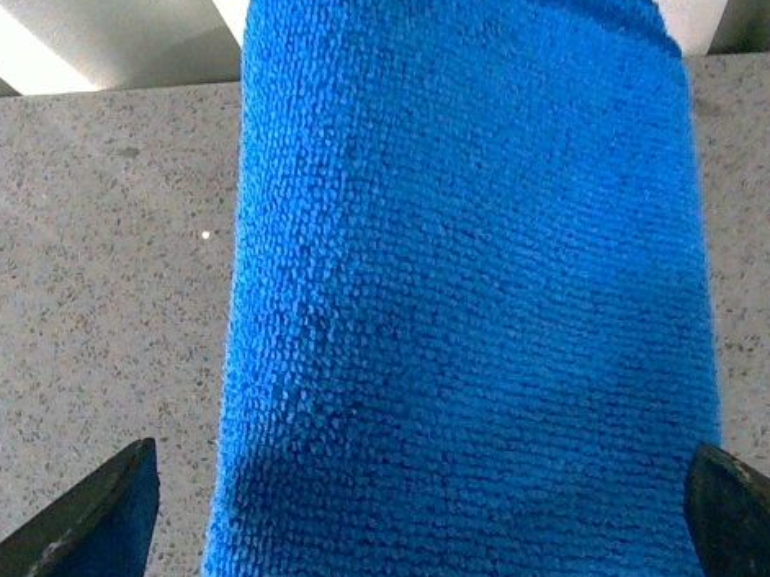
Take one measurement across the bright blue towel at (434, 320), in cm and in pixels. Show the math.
Real size ≈ 9.3 cm
Endpoints: (231, 320), (710, 320)
Apparent size = 710 - 231 = 479 px
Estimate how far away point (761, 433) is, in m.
0.239
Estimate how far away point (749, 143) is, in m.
0.278
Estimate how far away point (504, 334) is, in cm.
11.5
